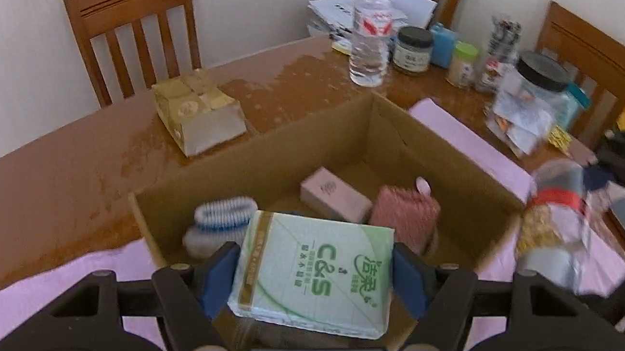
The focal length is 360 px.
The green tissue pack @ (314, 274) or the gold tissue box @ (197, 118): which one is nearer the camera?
The green tissue pack, by the look of it.
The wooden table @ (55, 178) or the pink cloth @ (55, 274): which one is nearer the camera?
The pink cloth, by the look of it.
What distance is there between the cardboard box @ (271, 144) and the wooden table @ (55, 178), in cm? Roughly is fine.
Estimated: 34 centimeters.
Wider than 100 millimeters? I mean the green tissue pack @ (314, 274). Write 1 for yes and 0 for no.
0
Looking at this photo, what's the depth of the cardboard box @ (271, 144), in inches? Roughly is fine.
14 inches from the camera.
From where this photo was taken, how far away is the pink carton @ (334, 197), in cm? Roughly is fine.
The camera is 39 centimeters from the pink carton @ (334, 197).
